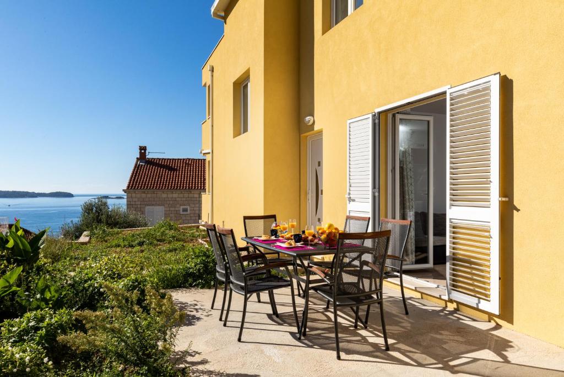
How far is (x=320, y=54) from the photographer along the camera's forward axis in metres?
6.76

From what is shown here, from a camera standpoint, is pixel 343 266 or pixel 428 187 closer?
pixel 343 266

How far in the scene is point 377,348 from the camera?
3256 millimetres

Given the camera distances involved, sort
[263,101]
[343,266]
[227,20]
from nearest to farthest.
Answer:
[343,266] → [263,101] → [227,20]

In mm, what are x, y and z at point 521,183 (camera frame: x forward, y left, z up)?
(3430, -2144, 44)

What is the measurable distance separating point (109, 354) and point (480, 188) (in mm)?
3526

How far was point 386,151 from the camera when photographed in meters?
5.51

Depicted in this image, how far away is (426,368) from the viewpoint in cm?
284

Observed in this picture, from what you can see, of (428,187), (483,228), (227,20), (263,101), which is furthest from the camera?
(227,20)

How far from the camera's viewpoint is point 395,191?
18.4 feet

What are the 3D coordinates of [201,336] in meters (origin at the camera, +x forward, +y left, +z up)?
(3.57, 0.75, -1.38)

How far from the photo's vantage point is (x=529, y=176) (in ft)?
11.0

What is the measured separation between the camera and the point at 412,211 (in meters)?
5.86

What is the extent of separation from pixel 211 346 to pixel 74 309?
149 cm

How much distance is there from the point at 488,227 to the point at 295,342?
6.99 feet

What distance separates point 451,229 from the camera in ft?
13.6

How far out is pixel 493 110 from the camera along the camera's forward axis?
3609 mm

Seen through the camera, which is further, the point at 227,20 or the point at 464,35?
the point at 227,20

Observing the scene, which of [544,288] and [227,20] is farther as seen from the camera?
[227,20]

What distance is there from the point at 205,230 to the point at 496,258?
9.92 metres

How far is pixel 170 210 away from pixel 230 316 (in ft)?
69.9

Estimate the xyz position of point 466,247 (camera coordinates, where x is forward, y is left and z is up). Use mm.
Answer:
(3947, -1900, -602)

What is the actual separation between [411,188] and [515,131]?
245 cm
